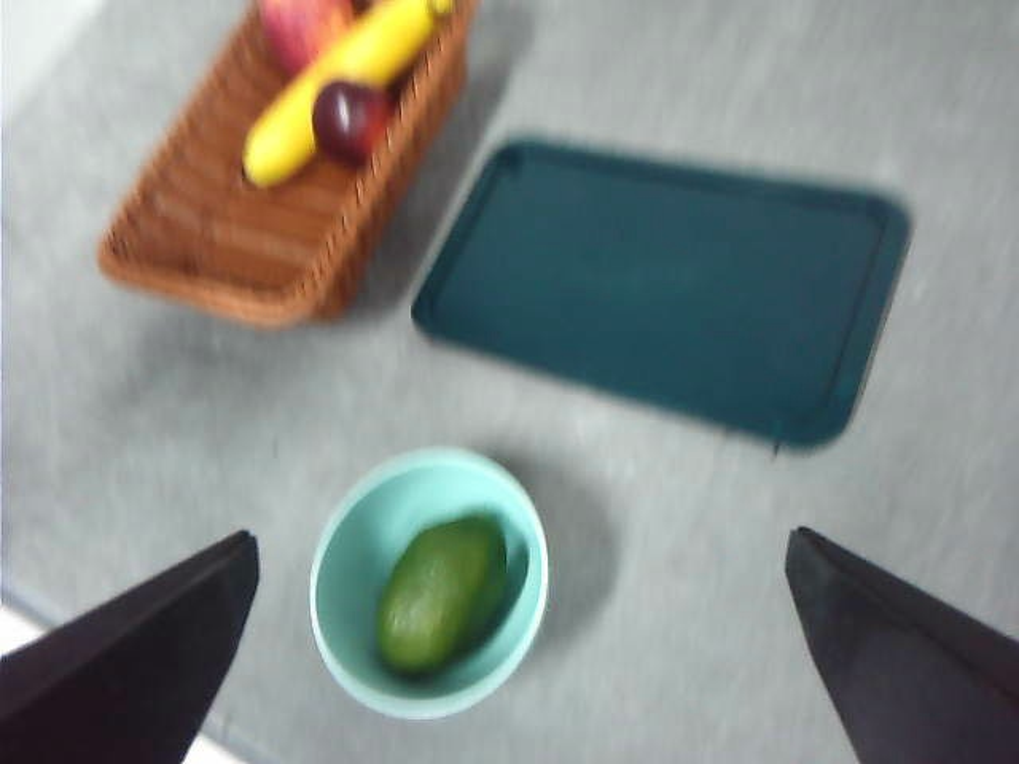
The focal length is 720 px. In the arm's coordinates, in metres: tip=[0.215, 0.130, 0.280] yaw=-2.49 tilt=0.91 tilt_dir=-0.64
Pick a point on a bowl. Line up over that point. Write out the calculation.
Bowl: at (343, 611)
Spot straight below the gripper: (702, 686)
Gap right in the picture ≈ -0.166 m
Gap up in the picture ≈ 0.033 m
Picture right, in the arm's axes = (cos(yaw), sin(yaw)) = (cos(-2.49), sin(-2.49)) = (-0.795, -0.606)
Picture up, in the arm's axes = (-sin(yaw), cos(yaw)) = (0.606, -0.795)
Move = gap right × picture right + gap up × picture up = -0.166 × (-0.795, -0.606) + 0.033 × (0.606, -0.795) = (0.152, 0.074) m
Target = tip + move = (0.215, 0.130) + (0.152, 0.074) = (0.367, 0.204) m
Distance to move = √(0.152² + 0.074²) = 0.169 m
Lined up to begin with (within 0.02 m)? 0.169 ≥ 0.02, so no
